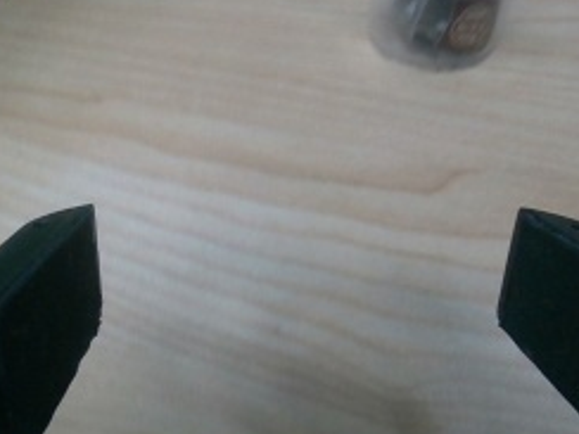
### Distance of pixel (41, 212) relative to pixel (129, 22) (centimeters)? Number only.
10.4

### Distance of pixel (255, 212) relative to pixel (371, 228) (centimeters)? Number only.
3.6

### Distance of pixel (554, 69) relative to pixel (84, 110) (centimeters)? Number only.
17.4

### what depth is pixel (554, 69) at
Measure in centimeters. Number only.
19.3

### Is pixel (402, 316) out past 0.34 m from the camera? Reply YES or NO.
NO

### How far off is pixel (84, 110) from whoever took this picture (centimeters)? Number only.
19.0

